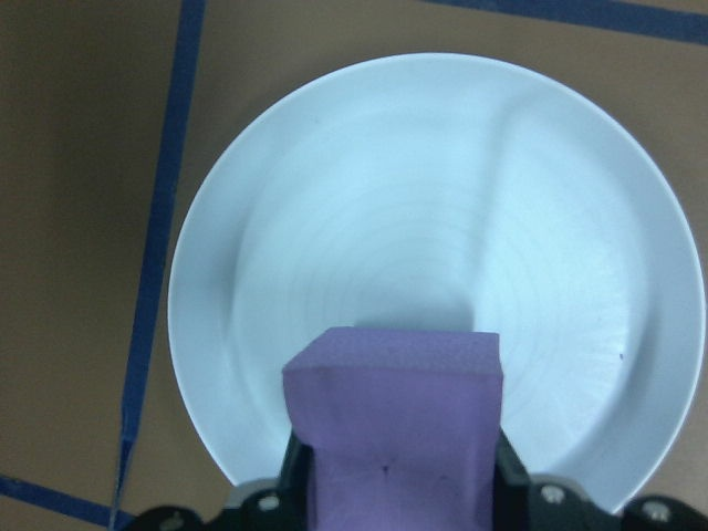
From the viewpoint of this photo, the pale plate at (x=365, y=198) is 7.7 in away.
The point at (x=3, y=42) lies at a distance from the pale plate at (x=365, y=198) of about 6.6 in.
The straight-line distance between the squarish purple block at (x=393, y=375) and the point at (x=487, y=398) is 0.9 in.
